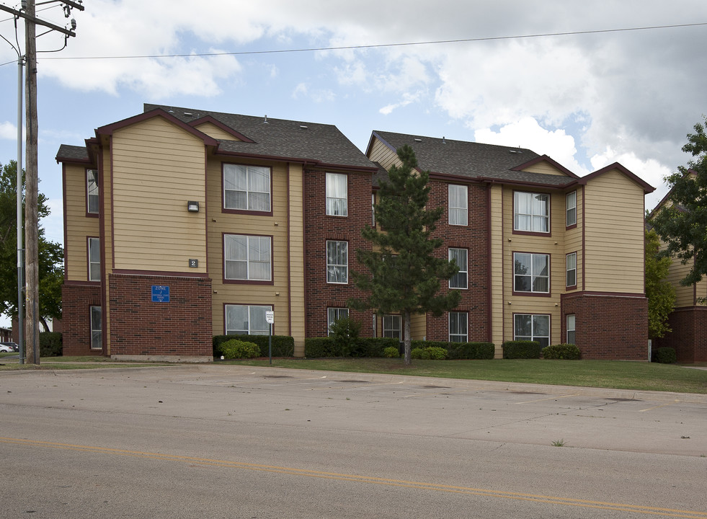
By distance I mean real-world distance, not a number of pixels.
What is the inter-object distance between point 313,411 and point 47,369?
442 inches

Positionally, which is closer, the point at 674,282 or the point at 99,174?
the point at 99,174

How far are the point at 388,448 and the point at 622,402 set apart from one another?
32.5 ft

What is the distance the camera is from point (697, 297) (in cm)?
3906

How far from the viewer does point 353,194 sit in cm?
3341

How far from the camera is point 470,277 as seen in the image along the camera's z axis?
3538 centimetres

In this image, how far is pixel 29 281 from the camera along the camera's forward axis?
22.8m

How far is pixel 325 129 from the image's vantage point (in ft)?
125

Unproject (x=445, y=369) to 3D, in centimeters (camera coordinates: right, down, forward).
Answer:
(331, 397, 2636)

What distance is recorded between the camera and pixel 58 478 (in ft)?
24.4

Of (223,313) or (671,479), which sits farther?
(223,313)

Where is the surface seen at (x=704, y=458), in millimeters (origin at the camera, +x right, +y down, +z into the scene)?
(4621, 2624, 9602)

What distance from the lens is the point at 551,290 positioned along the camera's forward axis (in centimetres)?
3678

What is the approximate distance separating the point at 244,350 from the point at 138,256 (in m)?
5.52

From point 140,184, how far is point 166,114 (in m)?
2.95

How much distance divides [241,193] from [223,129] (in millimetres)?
3015

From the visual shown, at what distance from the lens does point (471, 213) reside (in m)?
35.7

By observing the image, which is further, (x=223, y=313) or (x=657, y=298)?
(x=657, y=298)

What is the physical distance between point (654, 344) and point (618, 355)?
29.5 feet

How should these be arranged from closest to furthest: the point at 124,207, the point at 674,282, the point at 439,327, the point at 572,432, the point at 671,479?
the point at 671,479 → the point at 572,432 → the point at 124,207 → the point at 439,327 → the point at 674,282

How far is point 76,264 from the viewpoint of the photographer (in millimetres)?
31797

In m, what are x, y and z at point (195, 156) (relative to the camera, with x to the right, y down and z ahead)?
(-6.34, -4.12, 29.28)

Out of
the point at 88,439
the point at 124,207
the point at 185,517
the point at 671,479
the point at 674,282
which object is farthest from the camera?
the point at 674,282
